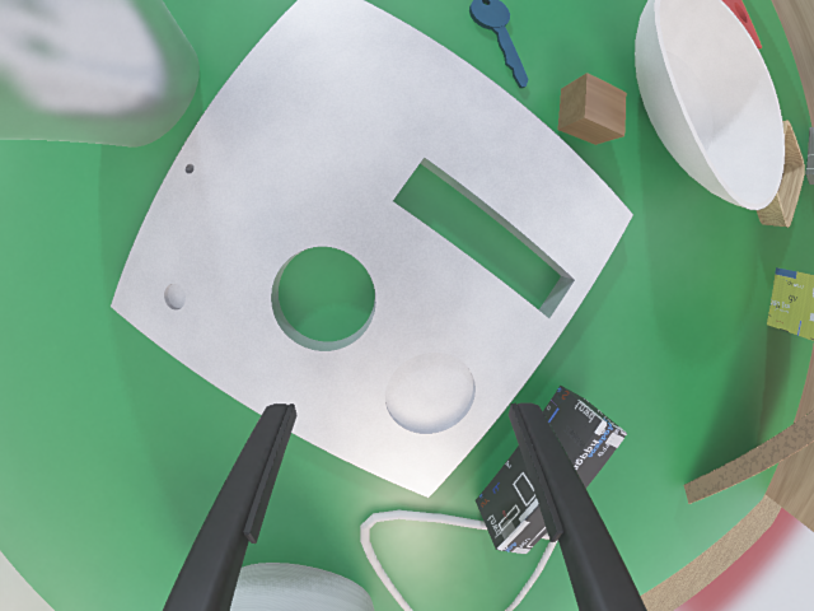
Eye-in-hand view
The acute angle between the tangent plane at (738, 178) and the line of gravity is 32 degrees.
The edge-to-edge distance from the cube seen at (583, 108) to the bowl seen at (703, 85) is 11 millimetres.
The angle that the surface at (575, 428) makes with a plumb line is 0 degrees.
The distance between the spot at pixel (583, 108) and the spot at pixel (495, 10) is 61 millimetres.
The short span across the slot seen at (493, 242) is 20 millimetres.
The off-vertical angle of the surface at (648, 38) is 16 degrees.
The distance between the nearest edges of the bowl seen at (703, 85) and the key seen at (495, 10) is 54 millimetres.
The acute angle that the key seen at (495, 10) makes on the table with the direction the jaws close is 62 degrees.
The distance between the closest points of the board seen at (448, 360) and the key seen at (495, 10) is 12 millimetres.
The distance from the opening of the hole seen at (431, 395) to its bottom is 3 millimetres.
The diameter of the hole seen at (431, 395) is 37 millimetres.
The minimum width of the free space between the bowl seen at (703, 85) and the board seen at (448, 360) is 37 millimetres.
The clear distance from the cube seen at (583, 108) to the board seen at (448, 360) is 9 millimetres.
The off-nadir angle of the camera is 14 degrees.
